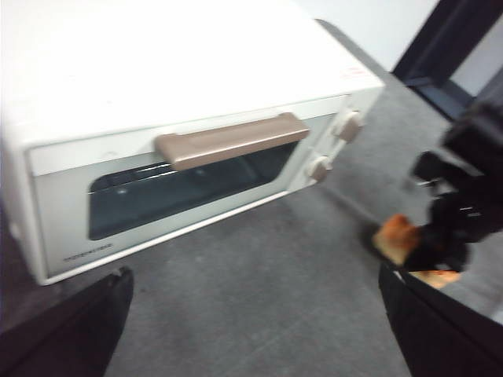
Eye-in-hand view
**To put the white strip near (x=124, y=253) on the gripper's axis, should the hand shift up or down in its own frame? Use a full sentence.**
To aim directly at the white strip near (x=124, y=253), the end effector must shift, in its own frame, down.

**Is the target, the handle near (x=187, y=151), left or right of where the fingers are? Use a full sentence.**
The side of the gripper that the handle near (x=187, y=151) is on is the left.

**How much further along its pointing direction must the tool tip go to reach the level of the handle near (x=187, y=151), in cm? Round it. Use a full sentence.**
Only counting the approach direction, the handle near (x=187, y=151) is forward of the fingertip plane by 13cm.

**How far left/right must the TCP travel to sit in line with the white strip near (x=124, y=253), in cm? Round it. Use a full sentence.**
To be in line with the white strip near (x=124, y=253), the fingertips should slide 13cm to the left.

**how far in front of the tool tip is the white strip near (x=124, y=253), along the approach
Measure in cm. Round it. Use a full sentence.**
Measured along the approach axis, the fingertips are short of the white strip near (x=124, y=253) by 20cm.

